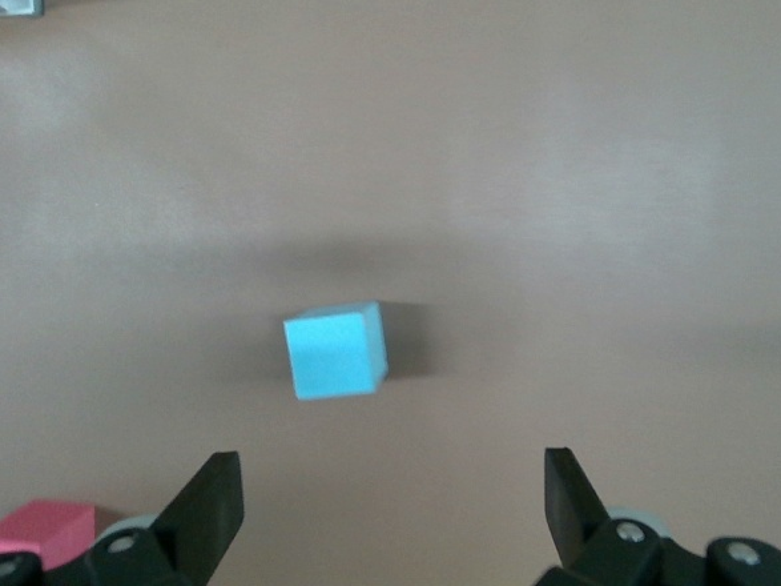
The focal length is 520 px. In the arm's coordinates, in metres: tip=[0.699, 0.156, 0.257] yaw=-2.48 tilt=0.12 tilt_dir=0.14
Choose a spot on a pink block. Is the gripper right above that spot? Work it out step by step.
Pink block: pixel (51, 529)
Spot straight below the gripper: (446, 322)
Error right in the image ≈ -0.328 m
Error up in the image ≈ -0.169 m
Image right, in the arm's axes = (cos(yaw), sin(yaw)) = (cos(-2.48), sin(-2.48)) = (-0.789, -0.614)
Image up, in the arm's axes = (-sin(yaw), cos(yaw)) = (0.614, -0.789)
Move = error right · image right + error up · image up = -0.328 · (-0.789, -0.614) + (-0.169) · (0.614, -0.789) = (0.155, 0.335) m
Target = tip + move = (0.699, 0.156) + (0.155, 0.335) = (0.854, 0.491) m
Length of the move = √(0.155² + 0.335²) = 0.369 m
Lined up (within 0.02 m)? 0.369 ≥ 0.02, so no
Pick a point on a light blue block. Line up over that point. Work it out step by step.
Light blue block: pixel (335, 342)
Spot straight below the gripper: (446, 322)
Error right in the image ≈ -0.076 m
Error up in the image ≈ -0.005 m
Image right, in the arm's axes = (cos(yaw), sin(yaw)) = (cos(-2.48), sin(-2.48)) = (-0.789, -0.614)
Image up, in the arm's axes = (-sin(yaw), cos(yaw)) = (0.614, -0.789)
Move = error right · image right + error up · image up = -0.076 · (-0.789, -0.614) + (-0.005) · (0.614, -0.789) = (0.057, 0.051) m
Target = tip + move = (0.699, 0.156) + (0.057, 0.051) = (0.756, 0.207) m
Length of the move = √(0.057² + 0.051²) = 0.076 m
Lined up before moving (within 0.02 m)? 0.076 ≥ 0.02, so no
